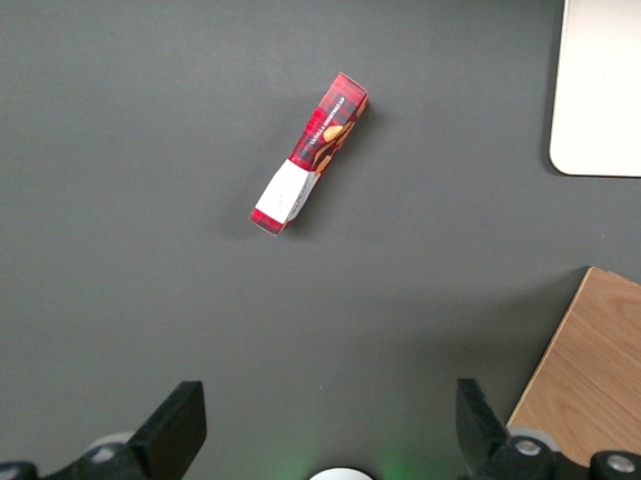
Prompt: How far is the red cookie box near (312, 152) in front of your fingers, counting only the direction they point? Roughly is fine.
Response: 36 centimeters in the pointing direction.

Prompt: Which way and how far, horizontally and vertically, to line the fingers up with the red cookie box near (312, 152)? Roughly is fine.
Response: Approximately 4 centimeters to the left and 10 centimeters up.

